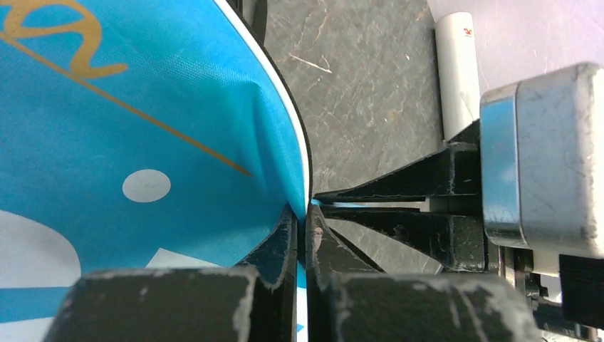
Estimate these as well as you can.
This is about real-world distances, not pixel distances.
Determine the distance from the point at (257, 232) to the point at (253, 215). Approximately 9 millimetres.
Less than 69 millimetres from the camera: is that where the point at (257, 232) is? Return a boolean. False
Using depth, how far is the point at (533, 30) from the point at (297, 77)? Approximately 482 millimetres.
